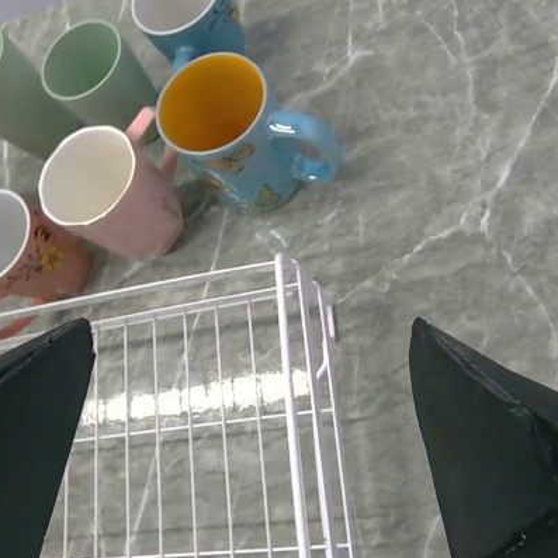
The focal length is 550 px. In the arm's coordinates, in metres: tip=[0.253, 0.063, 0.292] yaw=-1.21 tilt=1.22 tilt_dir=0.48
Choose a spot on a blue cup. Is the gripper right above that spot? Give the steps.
Blue cup: pixel (248, 146)
Spot straight below the gripper: (386, 408)
Error right in the picture ≈ -0.070 m
Error up in the picture ≈ 0.173 m
Picture right, in the arm's axes = (cos(yaw), sin(yaw)) = (cos(-1.21), sin(-1.21)) = (0.353, -0.936)
Picture up, in the arm's axes = (-sin(yaw), cos(yaw)) = (0.936, 0.353)
Move = error right × picture right + error up × picture up = -0.070 × (0.353, -0.936) + 0.173 × (0.936, 0.353) = (0.137, 0.127) m
Goal = tip + move = (0.253, 0.063) + (0.137, 0.127) = (0.390, 0.190) m
Length of the move = √(0.137² + 0.127²) = 0.187 m
Lined up (within 0.02 m)? 0.187 ≥ 0.02, so no
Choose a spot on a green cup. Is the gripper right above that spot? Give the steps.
Green cup: pixel (23, 115)
Spot straight below the gripper: (386, 408)
Error right in the picture ≈ -0.298 m
Error up in the picture ≈ 0.261 m
Picture right, in the arm's axes = (cos(yaw), sin(yaw)) = (cos(-1.21), sin(-1.21)) = (0.353, -0.936)
Picture up, in the arm's axes = (-sin(yaw), cos(yaw)) = (0.936, 0.353)
Move = error right × picture right + error up × picture up = -0.298 × (0.353, -0.936) + 0.261 × (0.936, 0.353) = (0.139, 0.371) m
Goal = tip + move = (0.253, 0.063) + (0.139, 0.371) = (0.392, 0.434) m
Length of the move = √(0.139² + 0.371²) = 0.396 m
Lined up (within 0.02 m)? 0.396 ≥ 0.02, so no
